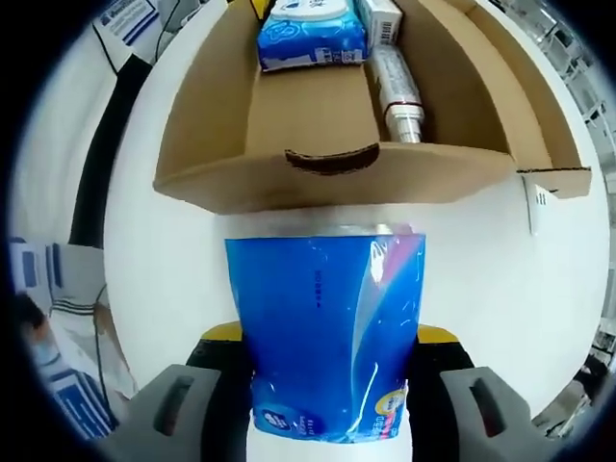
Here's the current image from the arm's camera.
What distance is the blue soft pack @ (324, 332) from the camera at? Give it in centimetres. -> 7.0 centimeters
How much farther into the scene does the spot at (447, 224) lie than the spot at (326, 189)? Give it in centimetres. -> 4.1 centimeters
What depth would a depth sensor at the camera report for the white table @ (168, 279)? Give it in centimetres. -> 15.7 centimeters
